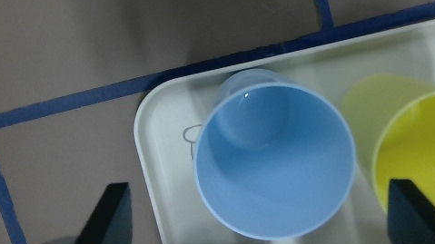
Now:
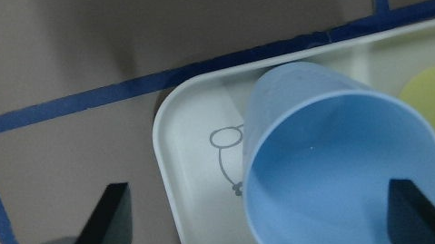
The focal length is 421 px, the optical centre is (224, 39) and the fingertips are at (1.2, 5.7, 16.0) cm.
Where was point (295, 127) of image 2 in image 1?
[253, 126]
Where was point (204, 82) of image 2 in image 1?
[178, 85]
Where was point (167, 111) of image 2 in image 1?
[146, 109]
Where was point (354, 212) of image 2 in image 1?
[294, 193]
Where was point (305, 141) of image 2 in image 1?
[262, 138]
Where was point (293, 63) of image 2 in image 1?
[251, 70]
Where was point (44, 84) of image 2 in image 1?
[47, 85]
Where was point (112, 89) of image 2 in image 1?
[101, 90]
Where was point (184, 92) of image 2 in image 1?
[161, 93]
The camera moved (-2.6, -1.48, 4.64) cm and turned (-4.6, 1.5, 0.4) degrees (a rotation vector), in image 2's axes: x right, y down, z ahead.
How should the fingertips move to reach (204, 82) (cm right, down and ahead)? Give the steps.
Match in image 1: (178, 85)
Lens distortion: small
With the camera's turn undone = (178, 85) rotated by (4.6, -1.5, -0.4) degrees = (167, 51)
Shift in x = 167 − 204 = -37 px
Pixels from centre = 167 − 224 = -57 px
Depth = (focal length × move right − pixels from centre × move ahead) / shift = (421 × (-2.6) − (-57) × 4.64) / (-37) = (-1094.6 − (-264.48)) / (-37) = -830.12 / (-37) = 22.4 cm
Right of the camera = (x − centre x) × depth / focal length = (204 − 224) × 22.4 / 421 = -1.1 cm
Down from the camera = (y − centre y) × depth / focal length = (82 − 39) × 22.4 / 421 = 2.3 cm
Offset = (right, down, depth) − fingertips = (-1.1, 2.3, 22.4) − (1.2, 5.7, 16.0) = (-2.3, -3.4, 6.4) cm
Would closing now pinch that exact spot? no
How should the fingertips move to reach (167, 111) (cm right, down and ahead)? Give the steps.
Match in image 1: (146, 109)
Lens distortion: small
With the camera's turn undone = (146, 109) rotated by (4.6, -1.5, -0.4) degrees = (136, 75)
Shift in y = 75 − 111 = -36 px
Pixels from centre = 75 − 39 = 36 px
Depth = (focal length × move down − pixels from centre × move ahead) / shift = (421 × (-1.48) − 36 × 4.64) / (-36) = (-623.08 − 167.04) / (-36) = -790.12 / (-36) = 21.9 cm
Right of the camera = (x − centre x) × depth / focal length = (167 − 224) × 21.9 / 421 = -3.0 cm
Down from the camera = (y − centre y) × depth / focal length = (111 − 39) × 21.9 / 421 = 3.7 cm
Offset = (right, down, depth) − fingertips = (-3.0, 3.7, 21.9) − (1.2, 5.7, 16.0) = (-4.2, -2.0, 5.9) cm
Would closing now pinch that exact spot? no
